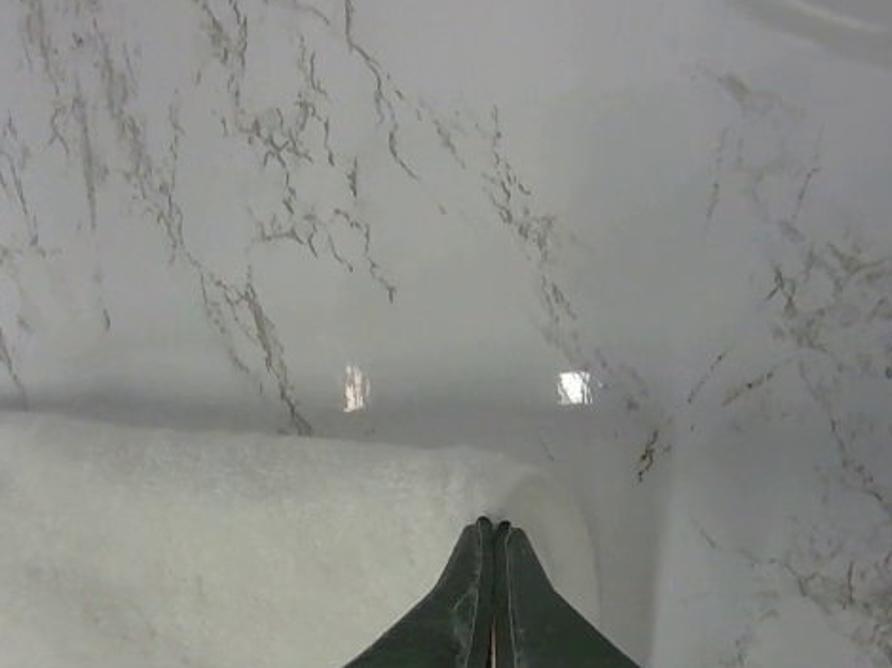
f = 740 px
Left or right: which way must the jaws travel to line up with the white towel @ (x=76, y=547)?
left
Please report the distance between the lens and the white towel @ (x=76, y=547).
26.4 cm
